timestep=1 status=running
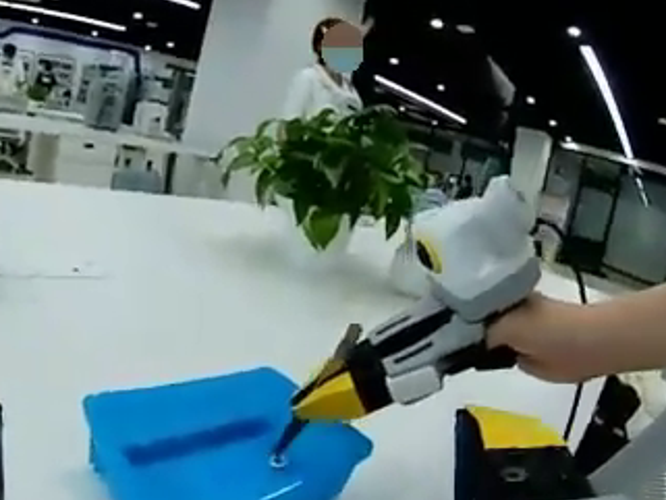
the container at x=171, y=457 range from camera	0.276 m
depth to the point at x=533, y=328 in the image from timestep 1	0.253 m
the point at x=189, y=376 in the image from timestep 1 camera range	0.392 m
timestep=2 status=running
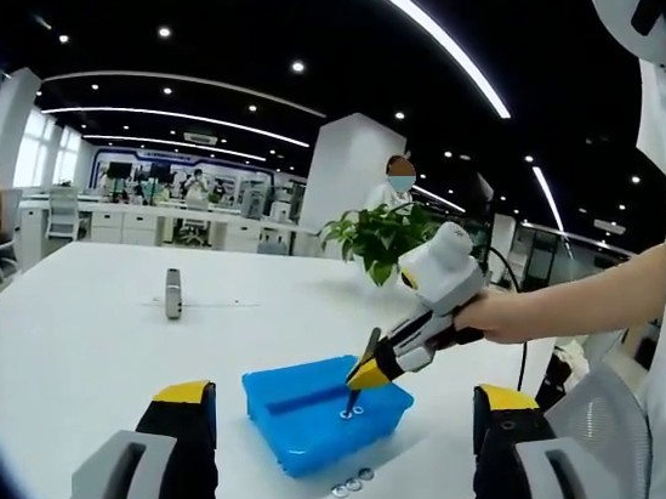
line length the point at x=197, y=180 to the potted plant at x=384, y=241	5.000 m
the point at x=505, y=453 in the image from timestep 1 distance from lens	0.088 m
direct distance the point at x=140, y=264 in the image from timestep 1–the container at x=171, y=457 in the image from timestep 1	0.410 m
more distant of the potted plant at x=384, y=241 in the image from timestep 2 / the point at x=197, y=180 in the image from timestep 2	the point at x=197, y=180 in the image from timestep 2
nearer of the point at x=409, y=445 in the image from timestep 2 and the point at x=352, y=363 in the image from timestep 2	the point at x=409, y=445 in the image from timestep 2
